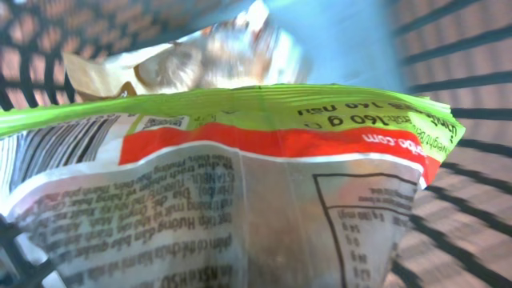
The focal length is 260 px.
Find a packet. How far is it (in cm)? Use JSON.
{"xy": [253, 46], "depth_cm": 32.1}
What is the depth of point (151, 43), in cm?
31.4
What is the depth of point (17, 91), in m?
0.209
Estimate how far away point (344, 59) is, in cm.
32.9
